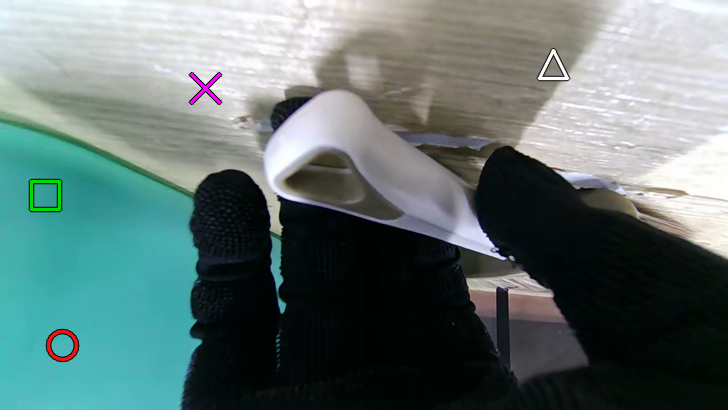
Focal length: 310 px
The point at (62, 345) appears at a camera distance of 10 cm.
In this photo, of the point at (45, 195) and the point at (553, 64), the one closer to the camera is the point at (553, 64).
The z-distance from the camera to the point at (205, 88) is 8 cm.
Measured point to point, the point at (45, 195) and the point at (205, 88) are 8 cm apart.
